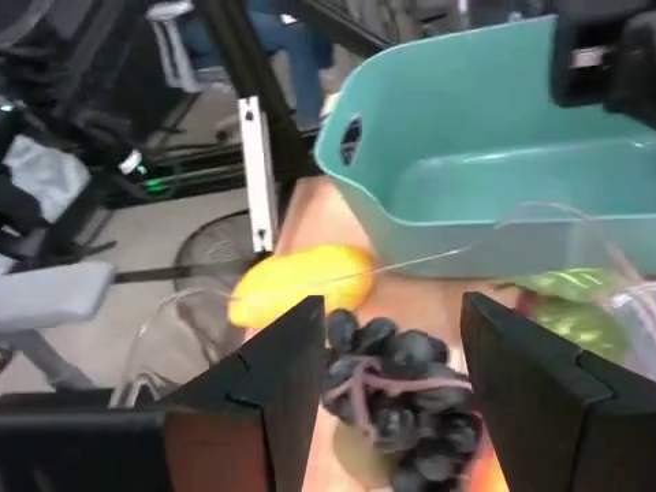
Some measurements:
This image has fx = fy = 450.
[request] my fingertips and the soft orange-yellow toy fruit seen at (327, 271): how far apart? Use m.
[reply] I estimate 0.231 m.
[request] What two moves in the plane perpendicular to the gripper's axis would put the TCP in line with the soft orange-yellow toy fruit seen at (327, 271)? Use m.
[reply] Move the gripper 0.035 m left and 0.082 m down.
